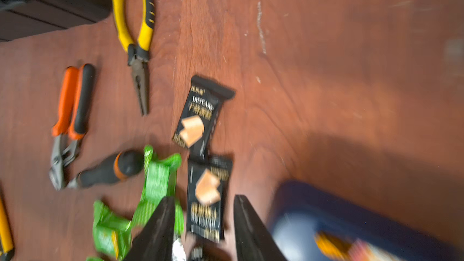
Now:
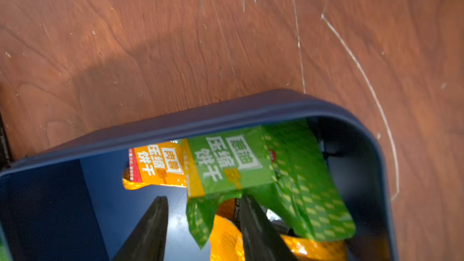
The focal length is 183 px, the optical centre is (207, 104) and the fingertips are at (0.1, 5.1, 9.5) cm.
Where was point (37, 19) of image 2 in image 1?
[306, 73]
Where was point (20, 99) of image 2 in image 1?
[246, 114]
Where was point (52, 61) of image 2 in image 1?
[297, 109]
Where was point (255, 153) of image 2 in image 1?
out of view
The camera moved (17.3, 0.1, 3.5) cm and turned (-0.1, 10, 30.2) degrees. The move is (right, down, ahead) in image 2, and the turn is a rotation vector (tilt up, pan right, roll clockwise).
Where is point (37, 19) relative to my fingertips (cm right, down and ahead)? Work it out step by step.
Match in image 1: (306, 73)
Lens distortion: small
With the camera's turn undone = (306, 73) rotated by (0.1, -10, -30.2) degrees = (243, 40)
Parallax in x = 243 - 37 = 206 px
Pixels from centre = 243 - 207 = 36 px
Depth = (focal length · move right - pixels from centre · move ahead) / parallax = (183 · 17.3 - 36 · 3.5) / 206 = (3165.9 - 126) / 206 = 3039.9 / 206 = 14.8 cm
Right of the camera ≈ -13.8 cm
Down from the camera ≈ -6.5 cm
From the fingertips = (right, down, depth) - fingertips = (-13.8, -6.5, 14.8) - (0.1, 5.1, 9.5) = (-13.9, -11.6, 5.3) cm
If I closed now, would that point be between the fingertips? no
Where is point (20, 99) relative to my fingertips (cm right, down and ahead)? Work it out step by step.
Match in image 1: (246, 114)
Lens distortion: small
With the camera's turn undone = (246, 114) rotated by (0.1, -10, -30.2) degrees = (215, 101)
Parallax in x = 215 - 20 = 195 px
Pixels from centre = 215 - 207 = 8 px
Depth = (focal length · move right - pixels from centre · move ahead) / parallax = (183 · 17.3 - 8 · 3.5) / 195 = (3165.9 - 28) / 195 = 3137.9 / 195 = 16.1 cm
Right of the camera = (x - centre x) · depth / focal length = (20 - 207) · 16.1 / 183 = -16.5 cm
Down from the camera = (y - centre y) · depth / focal length = (99 - 104) · 16.1 / 183 = -0.4 cm
From the fingertips = (right, down, depth) - fingertips = (-16.5, -0.4, 16.1) - (0.1, 5.1, 9.5) = (-16.6, -5.5, 6.6) cm
If I closed now, would that point be between the fingertips? no
